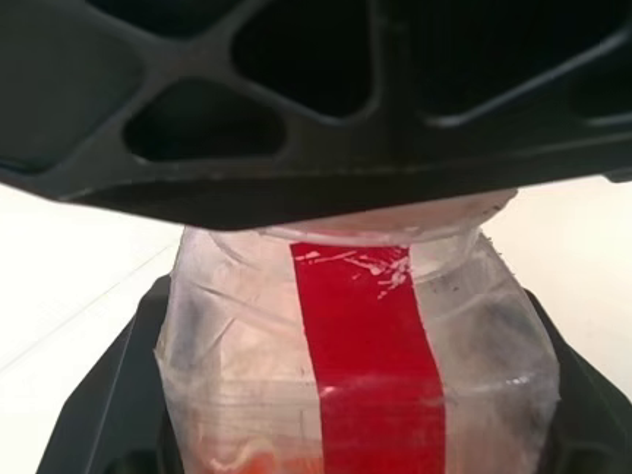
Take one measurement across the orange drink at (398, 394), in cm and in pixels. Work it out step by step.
Actual span: about 4.2 cm
Opposite edges: (172, 420), (558, 377)
Span in the image = sqrt((558 - 172)^2 + (420 - 377)^2) = 388 px
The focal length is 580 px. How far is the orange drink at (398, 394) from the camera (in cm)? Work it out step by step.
Depth = focal length * actual span / span in the image = 580 * 4.2 / 388 = 6.3 cm
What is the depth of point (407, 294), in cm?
6.1
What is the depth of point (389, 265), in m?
0.06
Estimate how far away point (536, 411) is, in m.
0.06
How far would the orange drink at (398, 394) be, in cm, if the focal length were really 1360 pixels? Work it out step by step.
Depth = focal length * actual span / span in the image = 1360 * 4.2 / 388 = 14.7 cm
